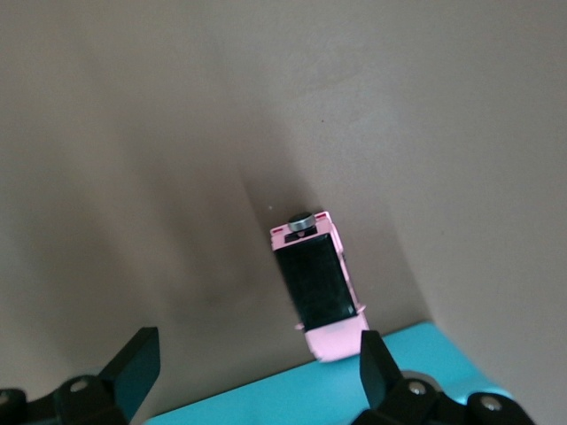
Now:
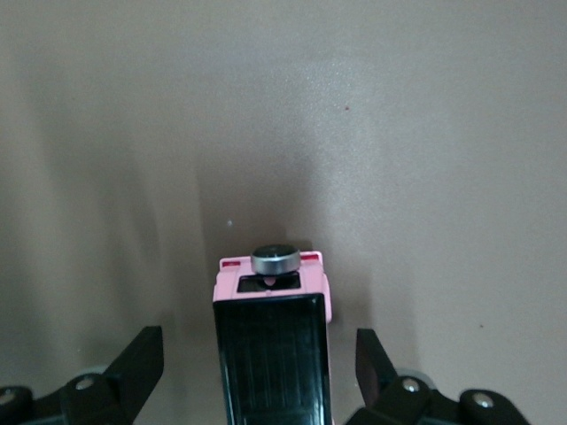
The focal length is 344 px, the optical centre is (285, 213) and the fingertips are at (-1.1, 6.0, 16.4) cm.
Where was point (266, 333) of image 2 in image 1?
[305, 259]
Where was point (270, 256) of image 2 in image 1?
[298, 220]
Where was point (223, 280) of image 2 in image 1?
[276, 239]
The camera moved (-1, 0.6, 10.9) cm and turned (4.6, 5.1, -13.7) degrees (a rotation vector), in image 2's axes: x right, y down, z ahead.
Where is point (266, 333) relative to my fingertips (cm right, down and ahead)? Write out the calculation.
Same point in image 1: (305, 259)
Lens distortion: small
Corrected for the turn = (305, 259) rotated by (-4.6, -5.1, 13.7) degrees = (260, 287)
Disparity in y = 287 - 333 = -46 px
Pixels from centre = 287 - 213 = 74 px
Depth = (focal length × move down - pixels from centre × move ahead) / disparity = (344 × 0.6 - 74 × 10.9) / (-46) = (206.4 - 806.6) / (-46) = -600.2 / (-46) = 13.0 cm
Right of the camera = (x - centre x) × depth / focal length = (266 - 285) × 13.0 / 344 = -0.7 cm
Down from the camera = (y - centre y) × depth / focal length = (333 - 213) × 13.0 / 344 = 4.5 cm
Offset = (right, down, depth) - fingertips = (-0.7, 4.5, 13.0) - (-1.1, 6.0, 16.4) = (0.4, -1.5, -3.4) cm
If I closed now, would that point be between the fingertips? maybe
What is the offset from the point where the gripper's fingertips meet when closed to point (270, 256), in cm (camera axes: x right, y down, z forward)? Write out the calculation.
Same point in image 1: (298, 220)
Lens distortion: small
Corrected for the turn = (298, 220) rotated by (-4.6, -5.1, 13.7) degrees = (262, 247)
Disparity in y = 247 - 256 = -9 px, too small to triangulate
Depth by eye ≈ 14.4 cm
Right of the camera = (x - centre x) × depth / focal length = (270 - 285) × 14.4 / 344 = -0.6 cm
Down from the camera = (y - centre y) × depth / focal length = (256 - 213) × 14.4 / 344 = 1.8 cm
Offset = (right, down, depth) - fingertips = (-0.6, 1.8, 14.4) - (-1.1, 6.0, 16.4) = (0.5, -4.2, -2.0) cm
If I closed now, would that point be between the fingertips? no
